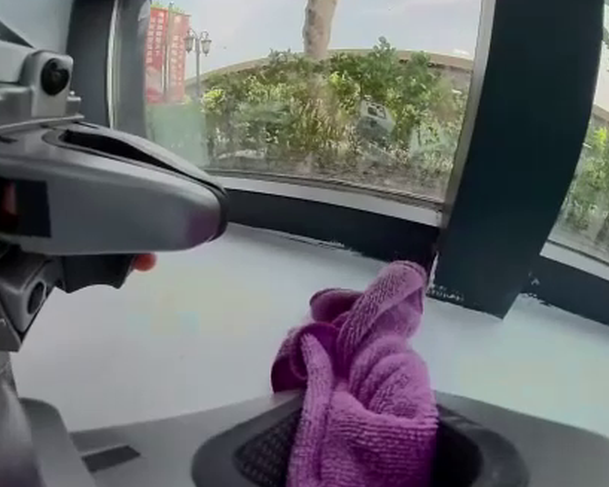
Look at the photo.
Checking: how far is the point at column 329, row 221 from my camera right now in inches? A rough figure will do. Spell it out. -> ten inches
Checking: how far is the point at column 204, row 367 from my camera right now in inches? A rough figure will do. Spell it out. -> five inches
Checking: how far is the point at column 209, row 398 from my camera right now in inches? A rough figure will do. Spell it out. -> five inches
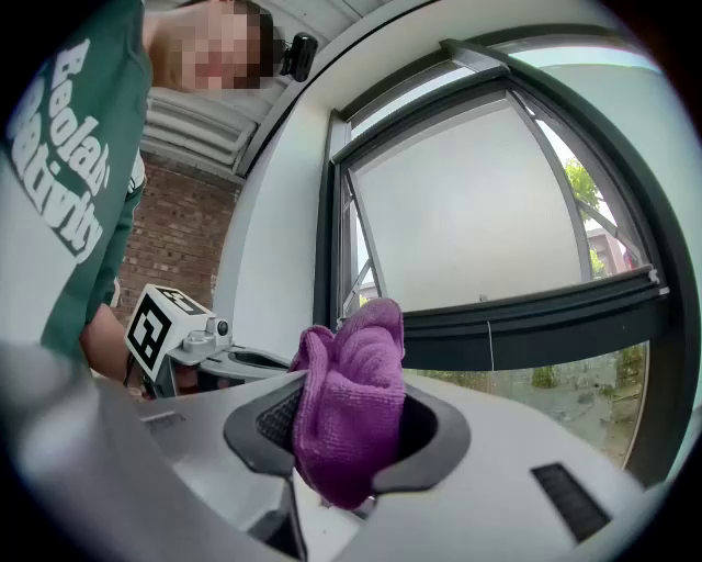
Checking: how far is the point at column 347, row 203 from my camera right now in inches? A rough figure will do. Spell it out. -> twenty-six inches
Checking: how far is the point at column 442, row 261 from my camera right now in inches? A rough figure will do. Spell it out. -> twenty inches
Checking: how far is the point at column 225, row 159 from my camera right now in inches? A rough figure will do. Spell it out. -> forty inches
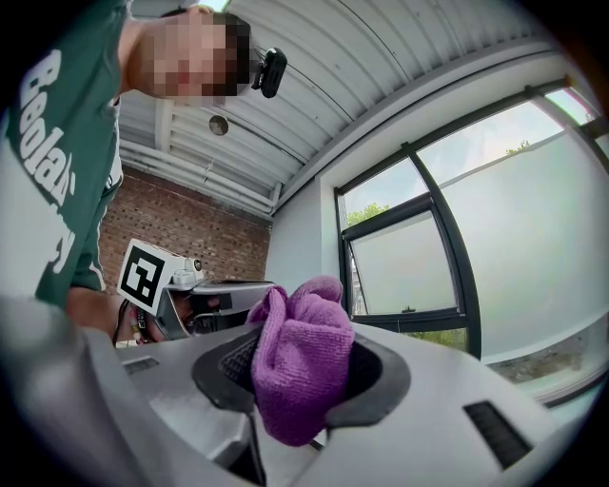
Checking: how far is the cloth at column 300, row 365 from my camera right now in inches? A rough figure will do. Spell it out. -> three inches
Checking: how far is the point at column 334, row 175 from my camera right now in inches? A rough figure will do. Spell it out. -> fifty-nine inches
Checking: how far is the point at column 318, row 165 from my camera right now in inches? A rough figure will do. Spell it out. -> fifty-eight inches
